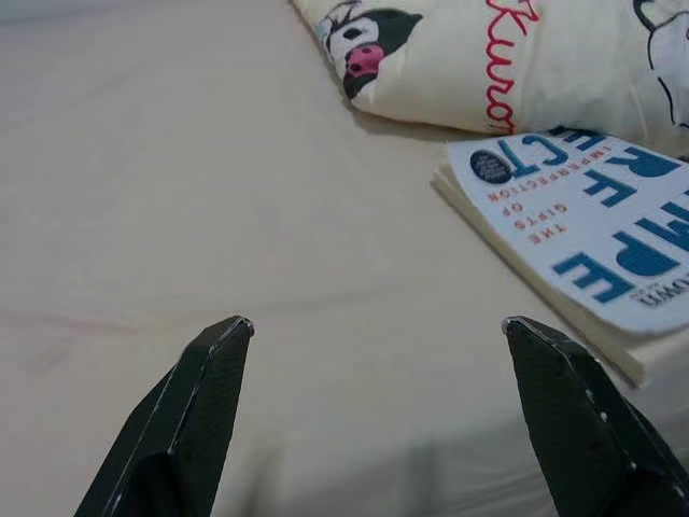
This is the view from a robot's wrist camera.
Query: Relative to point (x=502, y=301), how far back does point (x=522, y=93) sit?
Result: Just about 7.8 cm.
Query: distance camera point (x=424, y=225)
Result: I'd say 32.4 cm.
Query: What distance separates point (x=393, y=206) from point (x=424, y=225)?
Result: Just about 3.3 cm.
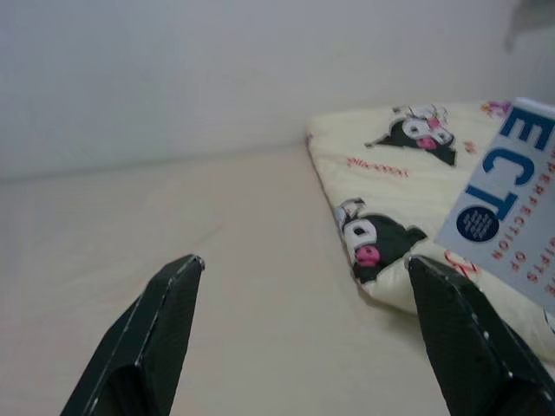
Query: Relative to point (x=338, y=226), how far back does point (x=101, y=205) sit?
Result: Just about 12.7 cm.
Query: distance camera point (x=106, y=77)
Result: I'd say 85.0 cm.
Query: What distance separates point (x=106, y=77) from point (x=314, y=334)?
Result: Just about 76.1 cm.
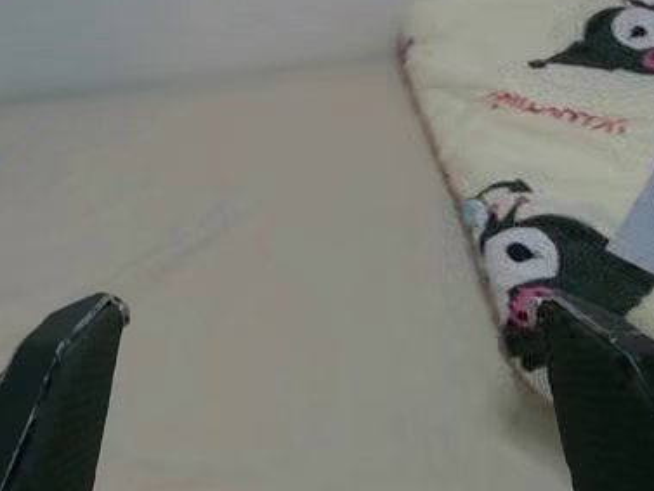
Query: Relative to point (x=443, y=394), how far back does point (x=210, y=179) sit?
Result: Just about 22.9 cm.
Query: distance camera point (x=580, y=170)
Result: I'd say 65.9 cm.
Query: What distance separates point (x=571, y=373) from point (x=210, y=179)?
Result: Just about 70.2 cm.
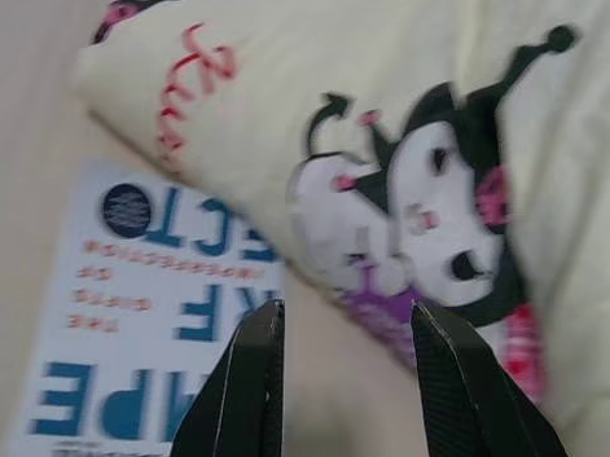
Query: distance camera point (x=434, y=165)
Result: I'd say 30.4 cm.
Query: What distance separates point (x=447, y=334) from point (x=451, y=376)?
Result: Just about 0.9 cm.
